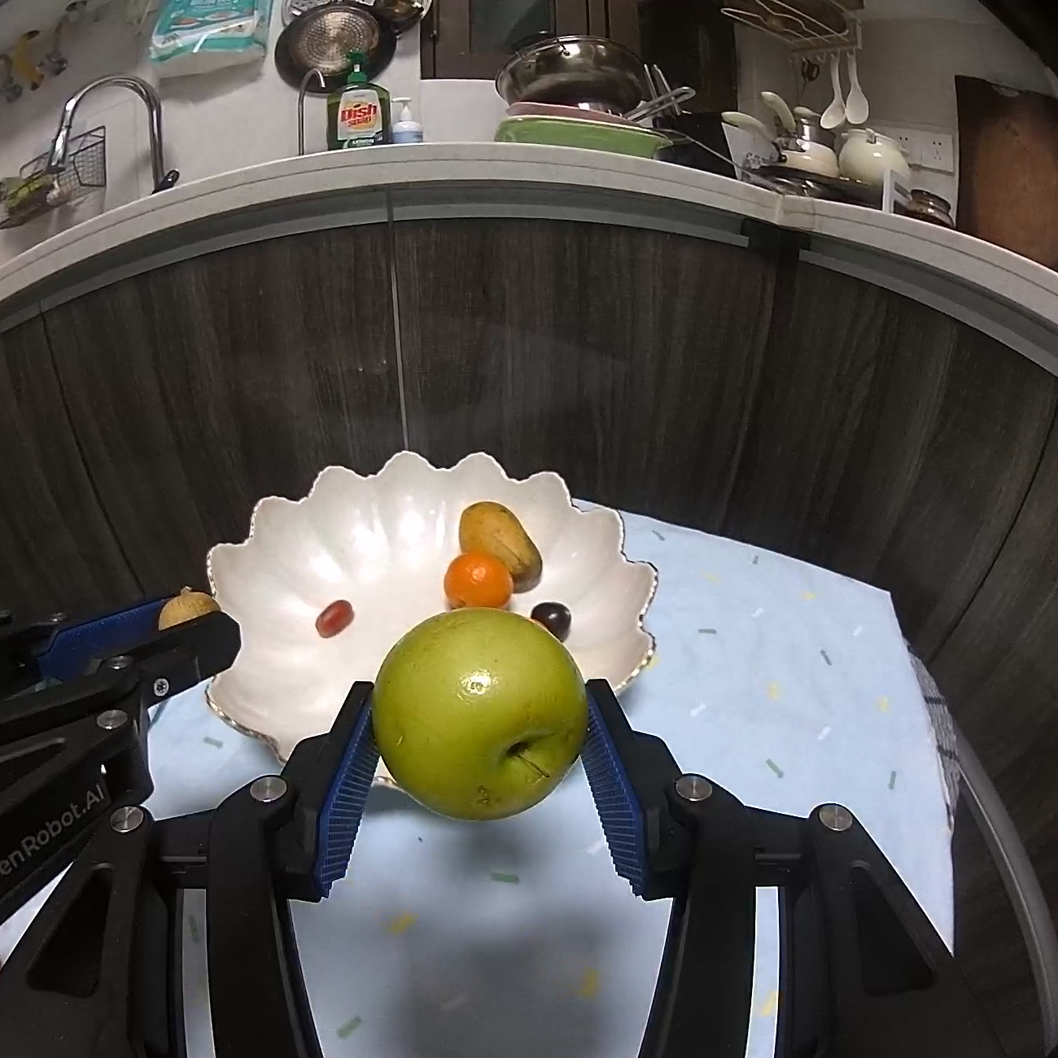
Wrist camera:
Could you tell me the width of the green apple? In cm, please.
4.5
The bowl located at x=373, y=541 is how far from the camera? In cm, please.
39.5
